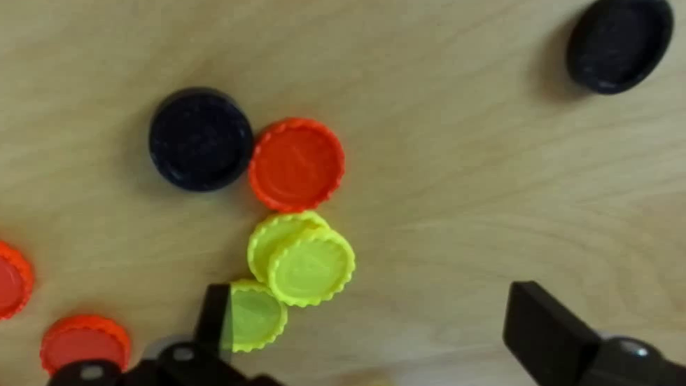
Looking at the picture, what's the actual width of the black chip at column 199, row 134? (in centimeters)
About 3.1 cm, judging by the image.
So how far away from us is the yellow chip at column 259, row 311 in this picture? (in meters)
Somewhere near 0.200 m.
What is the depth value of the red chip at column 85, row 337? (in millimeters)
Somewhere near 191 mm.
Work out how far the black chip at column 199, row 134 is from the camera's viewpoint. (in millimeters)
Roughly 156 mm from the viewpoint.
